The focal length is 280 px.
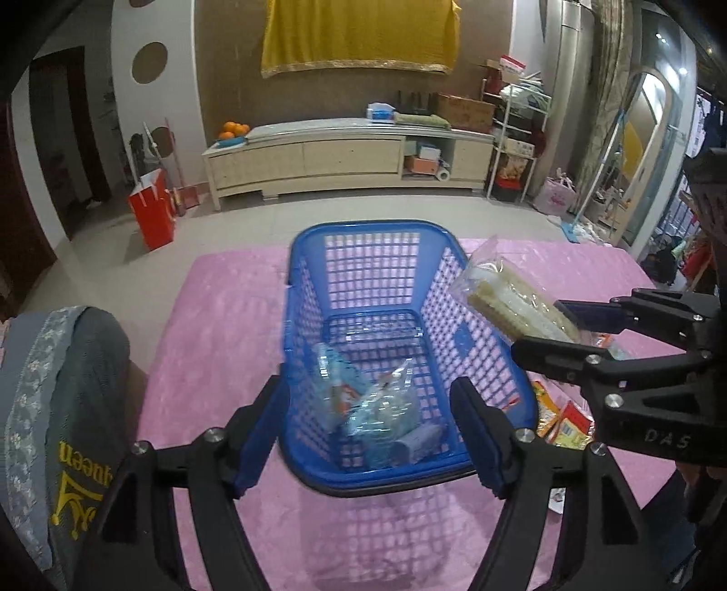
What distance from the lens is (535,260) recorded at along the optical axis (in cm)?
46.5

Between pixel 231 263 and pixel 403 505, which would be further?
pixel 231 263

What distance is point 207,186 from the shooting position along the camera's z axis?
152.6cm

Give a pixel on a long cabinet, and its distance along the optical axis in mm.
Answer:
(345, 154), 1303 mm

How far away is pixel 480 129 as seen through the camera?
1307 millimetres

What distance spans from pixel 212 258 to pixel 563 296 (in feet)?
2.054

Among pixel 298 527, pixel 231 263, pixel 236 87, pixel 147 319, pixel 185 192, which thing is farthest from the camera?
pixel 185 192

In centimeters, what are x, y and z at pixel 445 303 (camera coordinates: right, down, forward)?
(8.3, -0.2, 29.3)

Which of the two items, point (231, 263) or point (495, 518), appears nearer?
point (495, 518)

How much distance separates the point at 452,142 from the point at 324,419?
5.205ft

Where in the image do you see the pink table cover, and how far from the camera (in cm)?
(218, 318), 34.6 cm

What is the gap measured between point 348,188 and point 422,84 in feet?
2.770

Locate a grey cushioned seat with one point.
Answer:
(59,409)

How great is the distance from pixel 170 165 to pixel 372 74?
1.389m

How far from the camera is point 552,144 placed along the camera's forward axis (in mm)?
1250

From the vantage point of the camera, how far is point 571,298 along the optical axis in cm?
40.1

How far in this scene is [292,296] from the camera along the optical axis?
0.220m

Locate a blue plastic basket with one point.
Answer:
[314,282]

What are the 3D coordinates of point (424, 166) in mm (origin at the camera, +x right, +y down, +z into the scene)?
(321, -791, 1424)

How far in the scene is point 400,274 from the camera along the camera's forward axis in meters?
0.338

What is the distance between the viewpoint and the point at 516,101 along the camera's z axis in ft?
3.540
